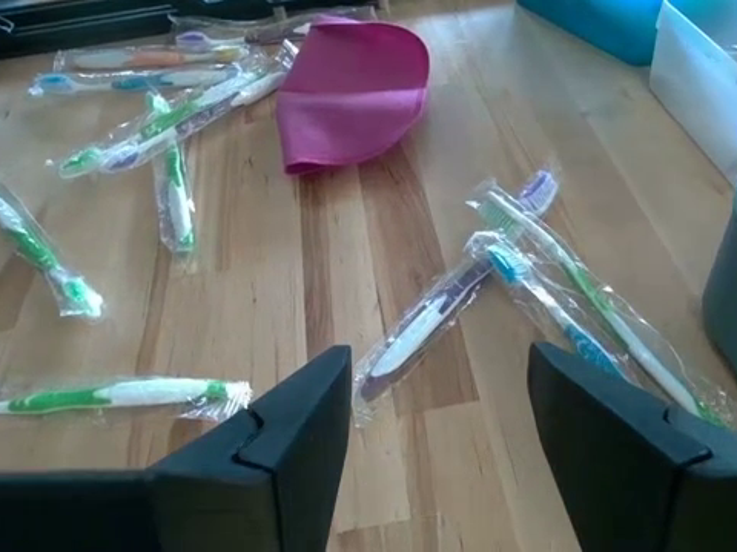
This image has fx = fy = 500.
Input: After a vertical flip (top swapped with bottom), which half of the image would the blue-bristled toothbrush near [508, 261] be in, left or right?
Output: right
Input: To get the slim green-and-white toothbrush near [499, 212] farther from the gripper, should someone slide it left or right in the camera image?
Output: right
